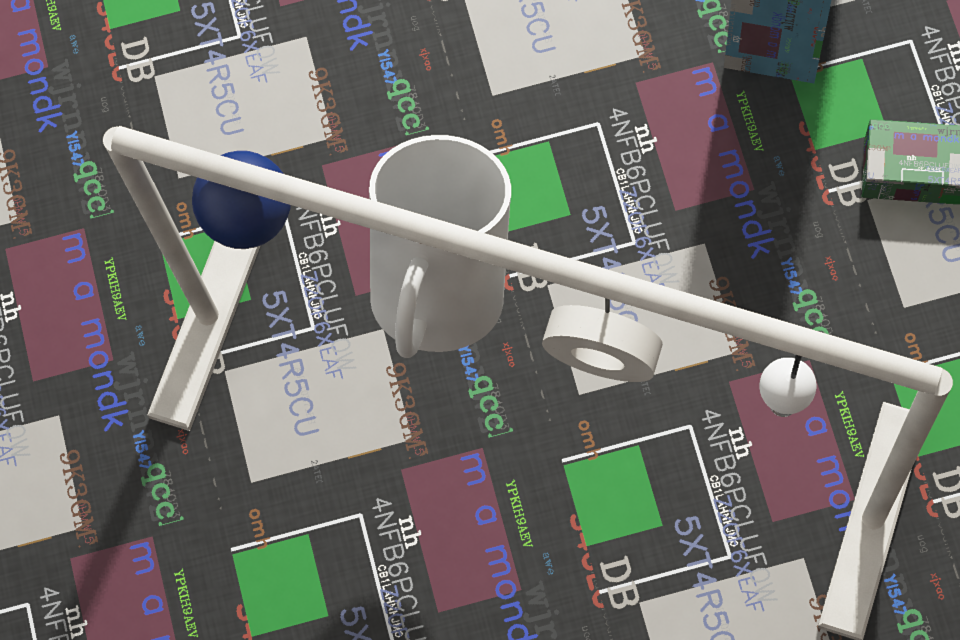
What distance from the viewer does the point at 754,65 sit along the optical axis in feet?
5.39

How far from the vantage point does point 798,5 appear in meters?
1.54

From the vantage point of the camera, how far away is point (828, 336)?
4.079ft

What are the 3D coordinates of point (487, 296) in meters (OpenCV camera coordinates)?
(0.004, -0.014, 1.361)

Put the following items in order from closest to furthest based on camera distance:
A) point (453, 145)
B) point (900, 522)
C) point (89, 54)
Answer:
point (453, 145) < point (900, 522) < point (89, 54)

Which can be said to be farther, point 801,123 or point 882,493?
point 801,123

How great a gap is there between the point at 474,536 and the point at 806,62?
404mm

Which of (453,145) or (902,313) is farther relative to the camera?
(902,313)

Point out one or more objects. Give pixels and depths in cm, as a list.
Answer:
- bulb (787, 388): 130.8 cm

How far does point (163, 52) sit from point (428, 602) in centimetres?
45.2

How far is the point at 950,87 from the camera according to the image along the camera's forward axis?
1.64 meters

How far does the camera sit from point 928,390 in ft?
4.05

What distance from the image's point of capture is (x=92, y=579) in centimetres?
156.4

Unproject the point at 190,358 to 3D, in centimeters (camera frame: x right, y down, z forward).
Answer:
(-20.0, 2.7, 159.7)

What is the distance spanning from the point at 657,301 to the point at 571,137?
0.41 m

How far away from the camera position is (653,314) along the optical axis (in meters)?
1.60

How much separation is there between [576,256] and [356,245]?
0.508 ft

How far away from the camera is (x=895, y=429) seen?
1.55m
